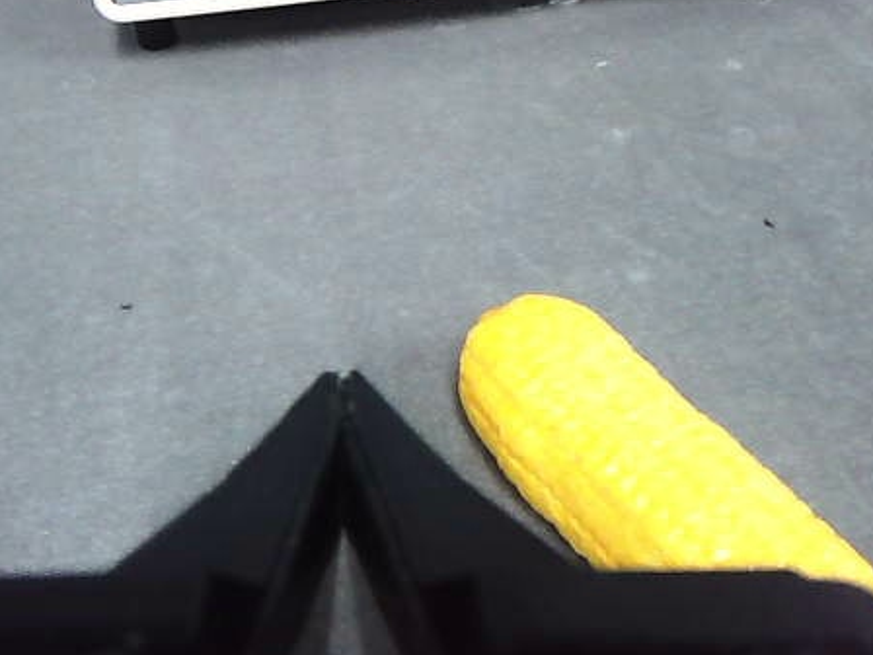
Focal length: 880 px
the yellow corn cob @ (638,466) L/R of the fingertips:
right
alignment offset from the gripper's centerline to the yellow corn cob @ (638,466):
right: 6.2 cm; down: 4.4 cm
